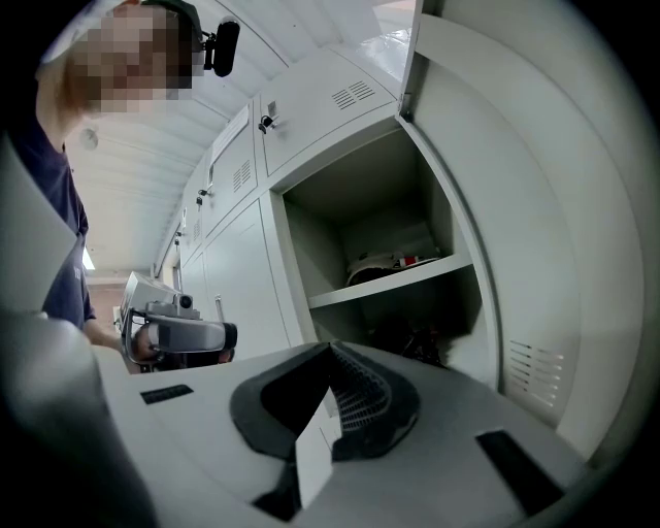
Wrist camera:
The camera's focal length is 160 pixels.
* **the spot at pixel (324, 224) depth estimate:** 49.8 cm.
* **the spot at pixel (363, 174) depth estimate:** 31.0 cm.
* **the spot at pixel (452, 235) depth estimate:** 28.4 cm.
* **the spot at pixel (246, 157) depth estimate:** 30.6 cm.
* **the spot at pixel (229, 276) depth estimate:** 31.0 cm.
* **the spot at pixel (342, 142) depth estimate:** 20.1 cm.
